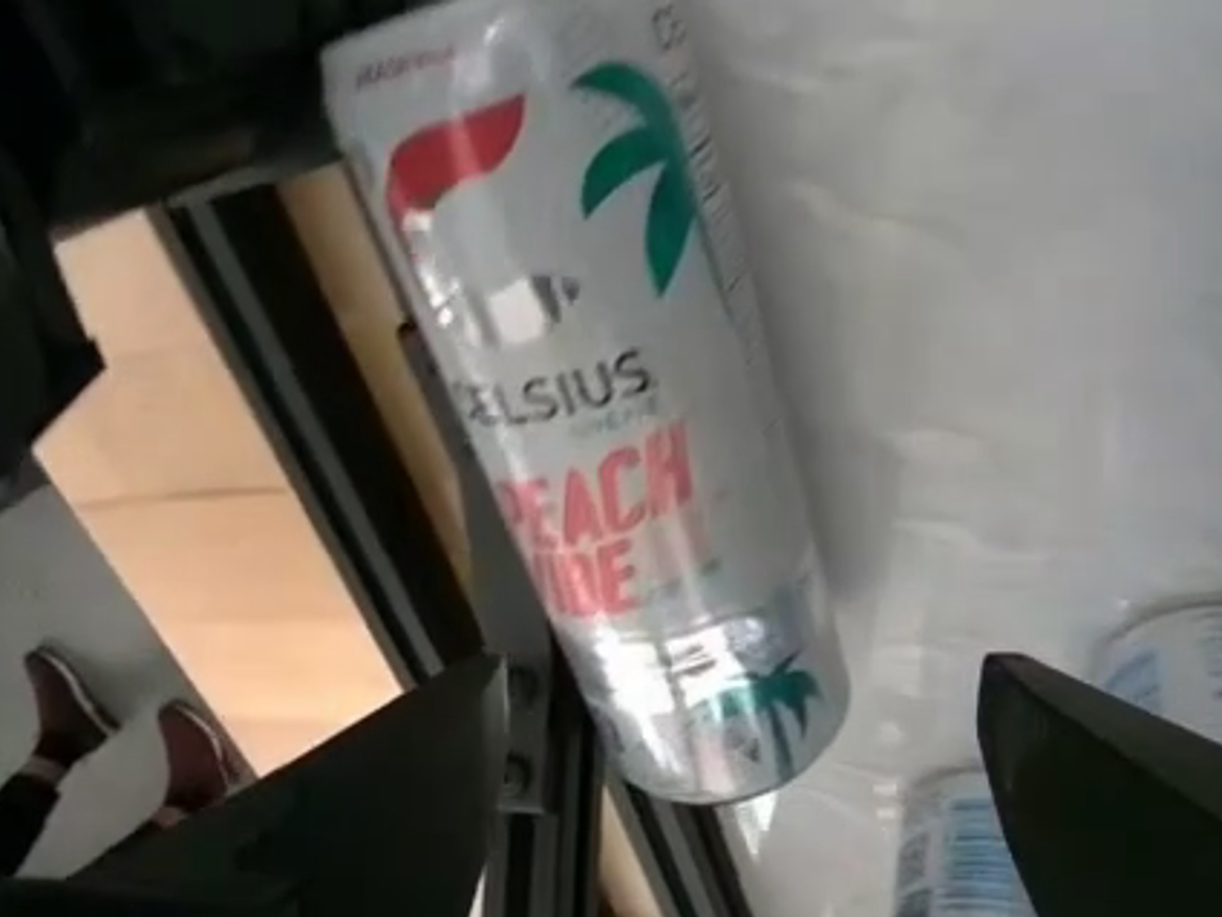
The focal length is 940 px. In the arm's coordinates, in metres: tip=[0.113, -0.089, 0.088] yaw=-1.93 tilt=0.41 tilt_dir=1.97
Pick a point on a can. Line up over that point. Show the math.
Can: pixel (517, 116)
Going straight down, the gripper lands at: (857, 332)
Gap right in the picture ≈ -0.046 m
Gap up in the picture ≈ 0.050 m
Picture right, in the arm's axes = (cos(yaw), sin(yaw)) = (cos(-1.93), sin(-1.93)) = (-0.352, -0.936)
Picture up, in the arm's axes = (-sin(yaw), cos(yaw)) = (0.936, -0.352)
Move = gap right * picture right + gap up * picture up = -0.046 * (-0.352, -0.936) + 0.050 * (0.936, -0.352) = (0.063, 0.025) m
New position = tip + move = (0.113, -0.089) + (0.063, 0.025) = (0.176, -0.064) m
Length of the move = sqrt(0.063^2 + 0.025^2) = 0.068 m
Lined up before moving (within 0.02 m)? 0.068 >= 0.02, so no
